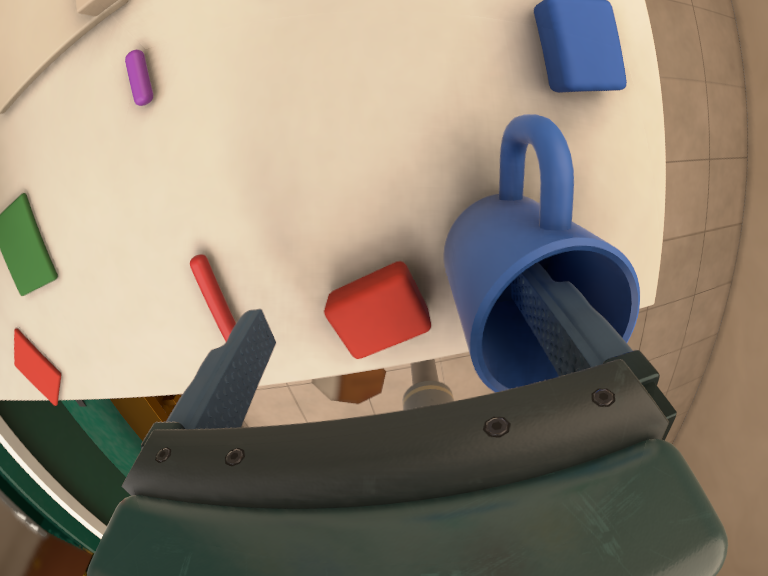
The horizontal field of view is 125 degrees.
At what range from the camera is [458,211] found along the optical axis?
166 millimetres

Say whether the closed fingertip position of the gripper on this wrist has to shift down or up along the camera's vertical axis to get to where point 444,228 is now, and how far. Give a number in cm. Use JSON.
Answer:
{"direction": "up", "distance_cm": 3.6}

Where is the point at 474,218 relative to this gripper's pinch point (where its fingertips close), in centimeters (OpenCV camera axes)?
(3.8, -3.6, -0.8)

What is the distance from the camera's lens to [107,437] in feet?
4.021

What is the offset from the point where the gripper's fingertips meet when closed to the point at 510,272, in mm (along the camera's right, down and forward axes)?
(36, -11, -55)

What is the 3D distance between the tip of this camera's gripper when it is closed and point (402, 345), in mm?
57

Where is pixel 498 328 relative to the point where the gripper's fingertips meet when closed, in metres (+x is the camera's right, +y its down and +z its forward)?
(0.053, 0.012, 0.006)

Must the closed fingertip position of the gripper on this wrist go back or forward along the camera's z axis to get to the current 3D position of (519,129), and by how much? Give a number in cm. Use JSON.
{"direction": "back", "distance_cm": 4.5}

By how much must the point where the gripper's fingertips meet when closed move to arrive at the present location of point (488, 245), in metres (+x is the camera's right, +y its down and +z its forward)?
(0.035, -0.021, -0.035)

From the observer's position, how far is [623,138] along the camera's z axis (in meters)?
0.145

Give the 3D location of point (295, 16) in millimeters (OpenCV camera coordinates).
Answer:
(-40, -122, 123)

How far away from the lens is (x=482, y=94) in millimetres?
140

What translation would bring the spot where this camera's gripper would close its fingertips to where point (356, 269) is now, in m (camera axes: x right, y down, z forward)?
(-0.015, -0.016, 0.028)

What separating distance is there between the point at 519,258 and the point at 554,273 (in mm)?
83

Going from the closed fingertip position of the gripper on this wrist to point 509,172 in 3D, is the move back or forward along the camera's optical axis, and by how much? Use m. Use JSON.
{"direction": "back", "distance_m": 0.018}

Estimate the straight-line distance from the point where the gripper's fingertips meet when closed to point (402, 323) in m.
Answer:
0.021

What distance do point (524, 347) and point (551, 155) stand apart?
8.6 centimetres

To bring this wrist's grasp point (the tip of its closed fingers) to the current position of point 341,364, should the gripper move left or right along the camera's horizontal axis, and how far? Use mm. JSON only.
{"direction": "left", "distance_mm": 26}

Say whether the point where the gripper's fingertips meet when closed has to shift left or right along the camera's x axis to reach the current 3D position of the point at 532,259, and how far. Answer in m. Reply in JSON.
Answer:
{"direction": "right", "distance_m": 0.042}

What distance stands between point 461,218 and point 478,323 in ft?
0.222
